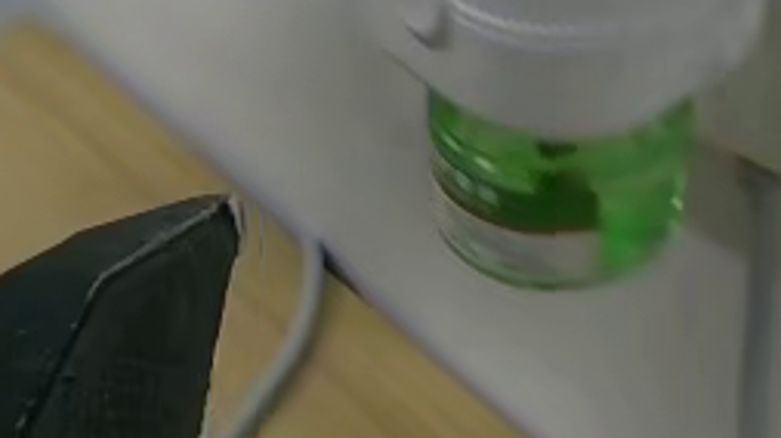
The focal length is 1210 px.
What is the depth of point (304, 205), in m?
0.47
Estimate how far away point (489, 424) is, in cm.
38.2
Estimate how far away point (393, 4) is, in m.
0.16
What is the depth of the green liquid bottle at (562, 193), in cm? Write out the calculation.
Real span: about 3.9 cm
Endpoints: (436, 189), (680, 198)
Apparent span = sqrt((680 - 436)^2 + (198 - 189)^2) = 244 px
Distance from the camera = focal length * real span / apparent span = 1210 * 3.9 / 244 = 19.3 cm
